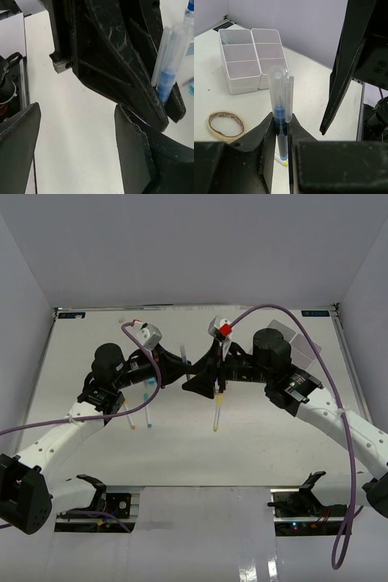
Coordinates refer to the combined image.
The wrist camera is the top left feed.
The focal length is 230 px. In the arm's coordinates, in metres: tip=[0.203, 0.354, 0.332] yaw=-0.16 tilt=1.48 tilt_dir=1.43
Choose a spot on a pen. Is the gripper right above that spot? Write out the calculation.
Pen: pixel (168, 60)
Where the gripper would land: (123, 188)
Error right in the image ≈ 0.059 m
Error up in the image ≈ 0.013 m
Image right, in the arm's axes = (cos(yaw), sin(yaw)) = (cos(-0.16), sin(-0.16)) = (0.987, -0.159)
Image up, in the arm's axes = (-sin(yaw), cos(yaw)) = (0.159, 0.987)
Move = error right × image right + error up × image up = 0.059 × (0.987, -0.159) + 0.013 × (0.159, 0.987) = (0.060, 0.003) m
Target = tip + move = (0.203, 0.354) + (0.060, 0.003) = (0.263, 0.357) m
Distance to move = √(0.060² + 0.003²) = 0.060 m
Lined up (within 0.02 m)? 0.060 ≥ 0.02, so no
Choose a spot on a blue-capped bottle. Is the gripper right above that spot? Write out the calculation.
Blue-capped bottle: pixel (192, 6)
Where the gripper would land: (123, 188)
Error right in the image ≈ 0.174 m
Error up in the image ≈ 0.307 m
Image right, in the arm's axes = (cos(yaw), sin(yaw)) = (cos(-0.16), sin(-0.16)) = (0.987, -0.159)
Image up, in the arm's axes = (-sin(yaw), cos(yaw)) = (0.159, 0.987)
Move = error right × image right + error up × image up = 0.174 × (0.987, -0.159) + 0.307 × (0.159, 0.987) = (0.221, 0.275) m
Target = tip + move = (0.203, 0.354) + (0.221, 0.275) = (0.424, 0.629) m
Distance to move = √(0.221² + 0.275²) = 0.353 m
Lined up (within 0.02 m)? 0.353 ≥ 0.02, so no
